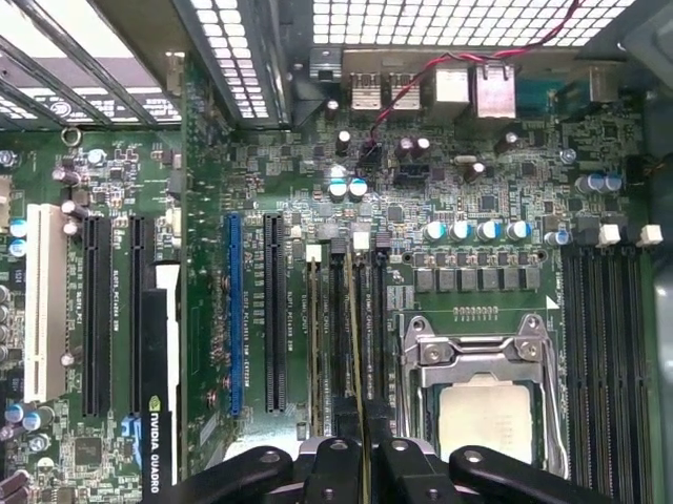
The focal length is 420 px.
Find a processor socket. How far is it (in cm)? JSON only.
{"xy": [478, 403], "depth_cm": 19.1}
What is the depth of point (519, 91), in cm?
19.6
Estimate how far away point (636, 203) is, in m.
0.21
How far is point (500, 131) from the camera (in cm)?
19.5
